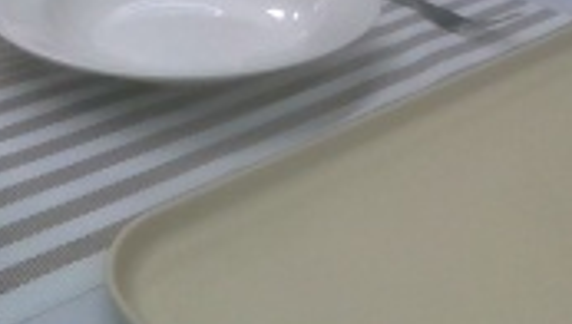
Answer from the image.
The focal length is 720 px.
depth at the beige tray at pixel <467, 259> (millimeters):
265
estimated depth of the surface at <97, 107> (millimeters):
342
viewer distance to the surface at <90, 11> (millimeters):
405
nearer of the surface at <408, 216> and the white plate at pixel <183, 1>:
surface at <408, 216>
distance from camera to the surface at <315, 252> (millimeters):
262
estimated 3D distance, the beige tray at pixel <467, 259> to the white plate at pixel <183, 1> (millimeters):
252
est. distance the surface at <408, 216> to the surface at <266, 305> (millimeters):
74
